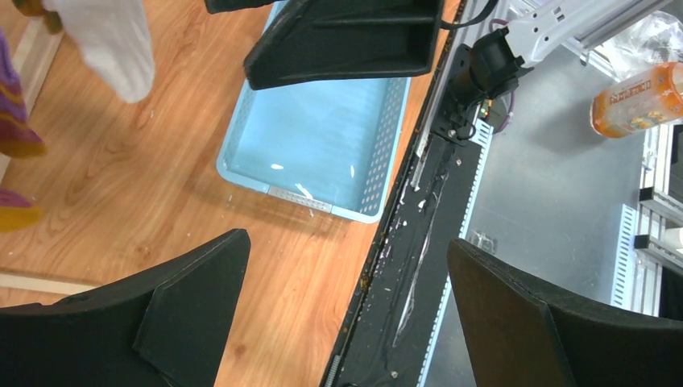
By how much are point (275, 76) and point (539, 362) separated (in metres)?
0.132

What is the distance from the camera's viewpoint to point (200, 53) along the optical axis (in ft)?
1.633

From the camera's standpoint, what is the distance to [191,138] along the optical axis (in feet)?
1.546

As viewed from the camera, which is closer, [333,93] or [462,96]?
[333,93]

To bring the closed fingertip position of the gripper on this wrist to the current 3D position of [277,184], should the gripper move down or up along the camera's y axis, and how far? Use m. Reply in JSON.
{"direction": "up", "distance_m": 0.037}

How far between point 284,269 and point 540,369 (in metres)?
0.425

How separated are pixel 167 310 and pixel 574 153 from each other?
802 mm

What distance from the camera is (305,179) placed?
1.669 ft

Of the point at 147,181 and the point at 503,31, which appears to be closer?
the point at 147,181

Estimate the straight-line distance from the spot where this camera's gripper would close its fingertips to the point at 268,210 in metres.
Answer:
0.354

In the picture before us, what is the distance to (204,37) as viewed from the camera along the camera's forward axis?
1.656 feet

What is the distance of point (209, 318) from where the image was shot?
109 millimetres

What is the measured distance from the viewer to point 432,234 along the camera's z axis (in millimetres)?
556

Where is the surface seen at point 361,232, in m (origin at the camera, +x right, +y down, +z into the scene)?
(0.020, 0.053, 0.521)

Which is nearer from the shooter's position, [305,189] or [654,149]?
[305,189]

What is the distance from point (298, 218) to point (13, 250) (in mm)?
327

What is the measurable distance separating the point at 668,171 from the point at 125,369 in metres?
1.051

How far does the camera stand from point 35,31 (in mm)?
422

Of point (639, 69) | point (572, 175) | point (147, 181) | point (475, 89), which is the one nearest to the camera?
point (147, 181)

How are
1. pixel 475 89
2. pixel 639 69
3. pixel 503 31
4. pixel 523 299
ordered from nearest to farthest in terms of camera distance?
pixel 523 299, pixel 503 31, pixel 475 89, pixel 639 69

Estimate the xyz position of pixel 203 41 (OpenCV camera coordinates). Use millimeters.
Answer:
(-210, -227, 503)

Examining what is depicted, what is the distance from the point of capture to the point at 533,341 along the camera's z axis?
79mm

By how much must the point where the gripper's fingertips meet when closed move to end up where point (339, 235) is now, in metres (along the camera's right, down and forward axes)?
(-0.011, 0.038, 0.361)

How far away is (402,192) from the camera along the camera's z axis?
55.7cm

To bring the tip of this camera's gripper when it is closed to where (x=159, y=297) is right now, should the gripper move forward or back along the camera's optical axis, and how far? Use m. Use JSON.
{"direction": "back", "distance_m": 0.069}

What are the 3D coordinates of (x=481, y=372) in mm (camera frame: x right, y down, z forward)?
(42, 55, 109)

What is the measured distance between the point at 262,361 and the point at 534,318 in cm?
43.8
